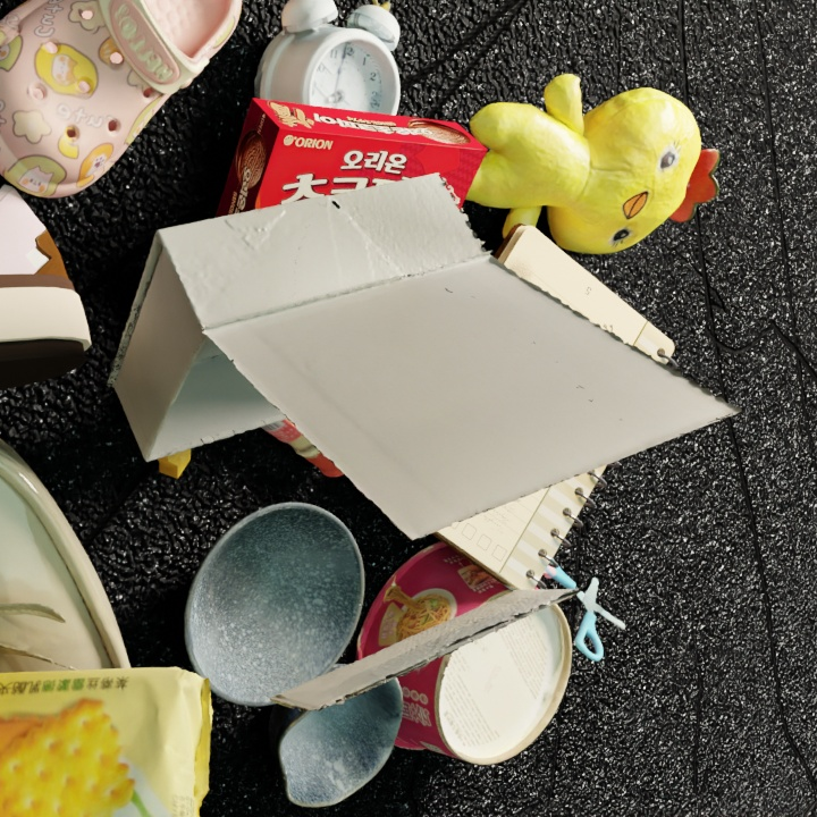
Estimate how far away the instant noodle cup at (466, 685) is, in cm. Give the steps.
Edge pixels: (367, 611), (554, 714)
Real size: about 16.5 cm
Size in pixels = sqrt((554 - 367)^2 + (714 - 611)^2) = 213 px
Focal length: about 1040 px
Depth = focal length * real size / size in pixels = 1040 * 16.5 / 213 = 80.6 cm
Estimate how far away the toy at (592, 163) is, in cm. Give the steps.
Edge pixels: (466, 193), (717, 192)
Real size: about 18.5 cm
Size in pixels = sqrt((717 - 466)^2 + (193 - 192)^2) = 251 px
Depth = focal length * real size / size in pixels = 1040 * 18.5 / 251 = 76.7 cm
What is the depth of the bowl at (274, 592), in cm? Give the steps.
Edge pixels: (272, 505), (272, 704)
Real size: about 13.3 cm
Size in pixels = 704 - 505 = 199 px
Depth = focal length * real size / size in pixels = 1040 * 13.3 / 199 = 69.5 cm
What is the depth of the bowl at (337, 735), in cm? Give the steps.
Edge pixels: (273, 741), (402, 709)
Real size: about 9.5 cm
Size in pixels = sqrt((402 - 273)^2 + (741 - 709)^2) = 133 px
Depth = focal length * real size / size in pixels = 1040 * 9.5 / 133 = 74.3 cm
